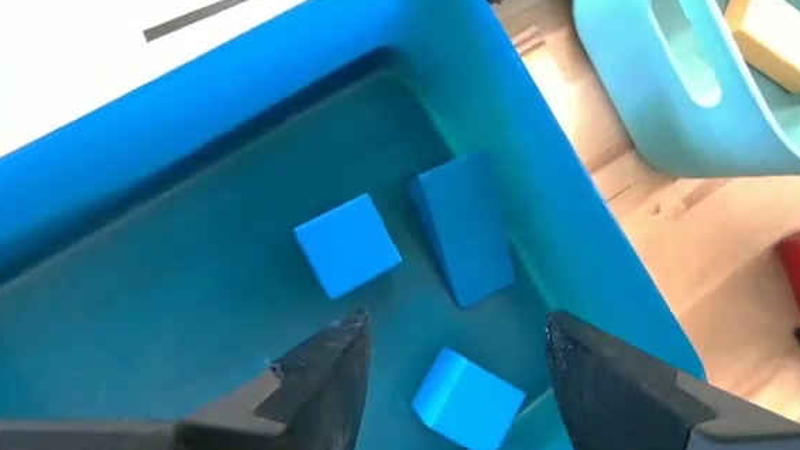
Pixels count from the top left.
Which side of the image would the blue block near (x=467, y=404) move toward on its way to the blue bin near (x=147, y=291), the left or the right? left
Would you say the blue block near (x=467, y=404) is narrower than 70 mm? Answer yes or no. yes
